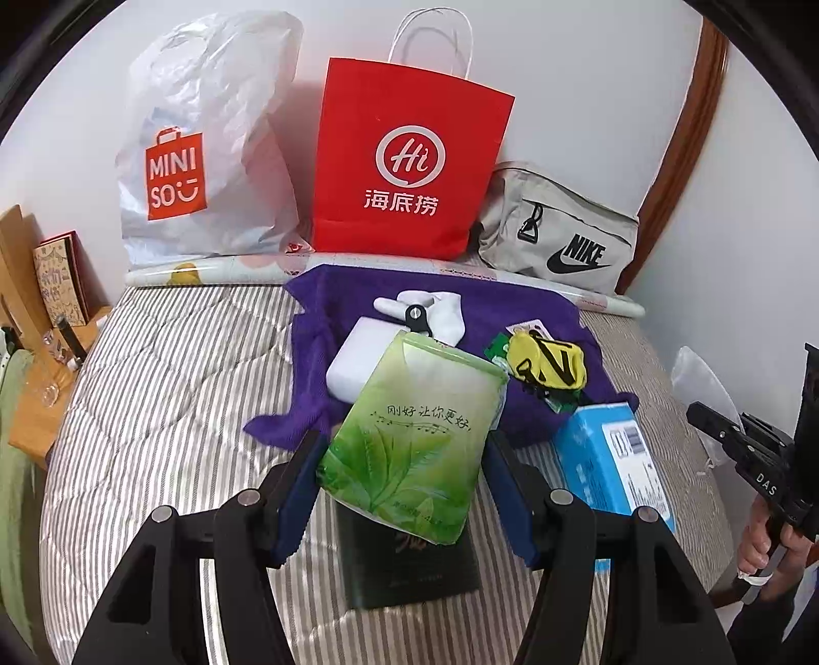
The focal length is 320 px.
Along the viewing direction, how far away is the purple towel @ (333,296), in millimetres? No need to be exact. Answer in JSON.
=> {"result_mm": 327}
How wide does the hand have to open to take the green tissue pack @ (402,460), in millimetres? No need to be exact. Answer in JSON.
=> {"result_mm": 51}
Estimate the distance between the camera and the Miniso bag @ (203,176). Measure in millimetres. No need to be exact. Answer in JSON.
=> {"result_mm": 240}
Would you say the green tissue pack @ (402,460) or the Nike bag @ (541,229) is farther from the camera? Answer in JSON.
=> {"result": "Nike bag"}
